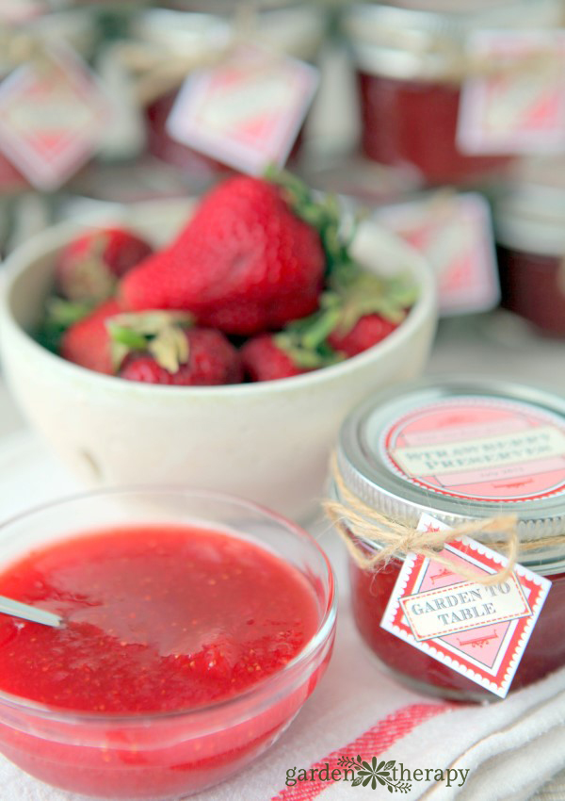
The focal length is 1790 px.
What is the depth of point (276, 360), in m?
0.54
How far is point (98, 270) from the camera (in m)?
0.59
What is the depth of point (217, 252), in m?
0.54
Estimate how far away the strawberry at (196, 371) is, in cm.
52.1
